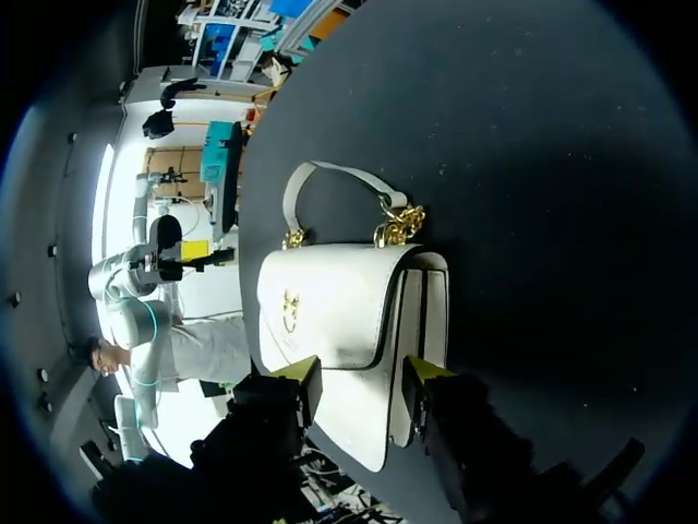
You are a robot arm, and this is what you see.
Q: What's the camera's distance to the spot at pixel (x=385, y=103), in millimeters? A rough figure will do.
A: 152
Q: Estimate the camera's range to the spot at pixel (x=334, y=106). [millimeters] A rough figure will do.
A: 210
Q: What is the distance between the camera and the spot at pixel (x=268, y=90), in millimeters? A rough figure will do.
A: 2349
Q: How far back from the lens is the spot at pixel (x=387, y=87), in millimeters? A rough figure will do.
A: 149
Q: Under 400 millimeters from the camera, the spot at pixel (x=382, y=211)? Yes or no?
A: yes
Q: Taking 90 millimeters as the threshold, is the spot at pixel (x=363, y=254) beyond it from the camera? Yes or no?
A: yes
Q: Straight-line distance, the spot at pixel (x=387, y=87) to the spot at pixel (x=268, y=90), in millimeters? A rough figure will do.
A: 3553
